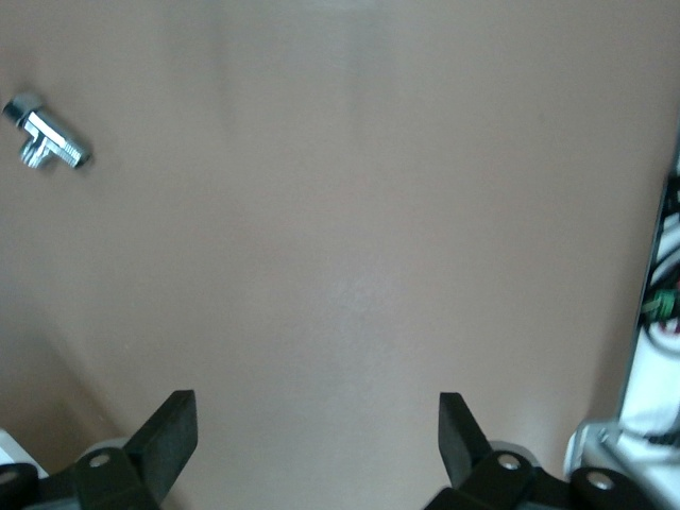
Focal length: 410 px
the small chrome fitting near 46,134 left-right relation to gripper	Left
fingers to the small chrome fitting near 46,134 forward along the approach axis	15.4 cm
